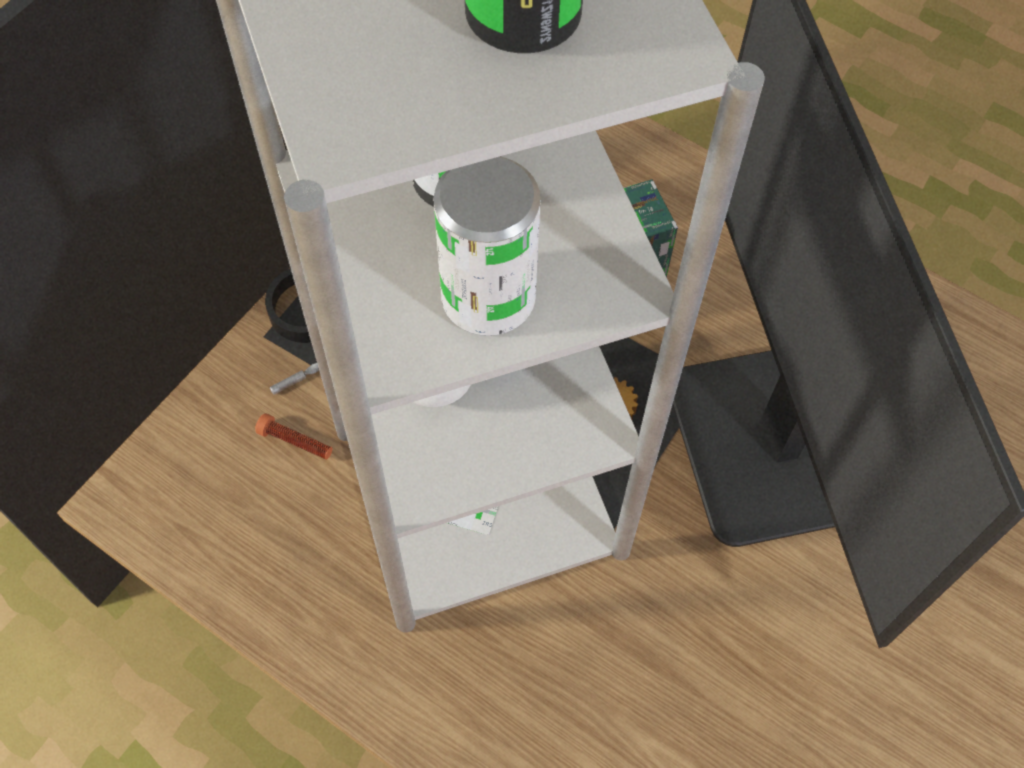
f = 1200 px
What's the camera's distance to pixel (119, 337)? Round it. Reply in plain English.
Maybe 66 inches.

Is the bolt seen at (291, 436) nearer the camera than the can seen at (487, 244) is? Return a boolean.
false

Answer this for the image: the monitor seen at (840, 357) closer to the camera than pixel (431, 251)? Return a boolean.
false

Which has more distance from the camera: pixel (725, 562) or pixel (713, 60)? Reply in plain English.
Pixel (725, 562), by depth.

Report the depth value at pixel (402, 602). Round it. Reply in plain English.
Approximately 45 inches.

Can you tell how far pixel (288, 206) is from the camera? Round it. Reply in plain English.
It's 23 inches away.

